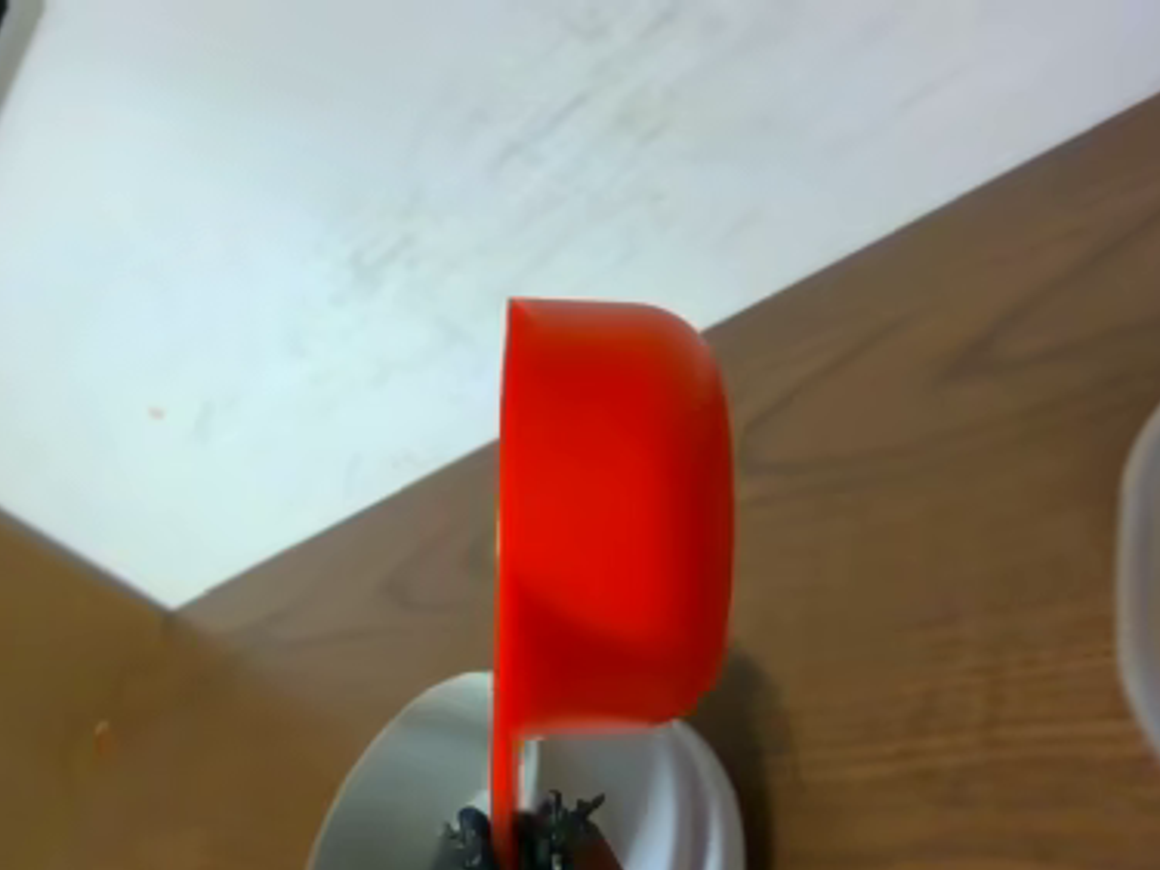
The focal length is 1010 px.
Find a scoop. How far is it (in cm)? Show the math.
Position in the image: (612, 581)
Edges: (499, 574), (730, 580)
Apparent size = √((730 − 499)² + (580 − 574)²) = 231 px
Real size ≈ 2.3 cm
Depth = focal length × real size / apparent size = 1010 × 2.3 / 231 = 10.1 cm
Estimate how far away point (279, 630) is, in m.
0.795
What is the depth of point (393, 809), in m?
0.378
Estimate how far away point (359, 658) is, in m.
0.649
